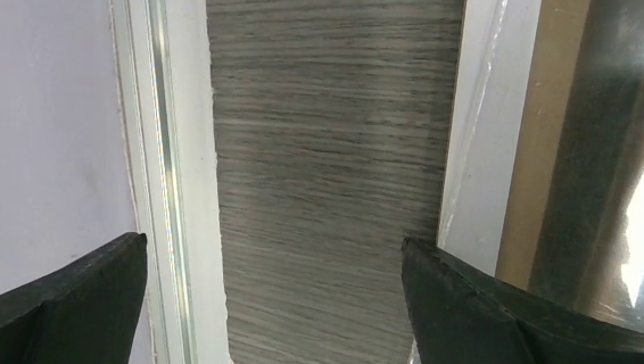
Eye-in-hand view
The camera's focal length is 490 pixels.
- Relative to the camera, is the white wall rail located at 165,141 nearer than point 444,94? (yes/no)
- no
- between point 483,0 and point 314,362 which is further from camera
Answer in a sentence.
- Point 314,362 is the more distant one.
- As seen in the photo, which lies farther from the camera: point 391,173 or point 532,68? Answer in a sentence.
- My answer is point 391,173.
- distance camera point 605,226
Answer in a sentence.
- It's 12.9 centimetres away.
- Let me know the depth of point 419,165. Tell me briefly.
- About 14.5 centimetres from the camera.
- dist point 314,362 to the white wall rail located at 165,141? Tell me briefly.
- Approximately 10.4 centimetres.
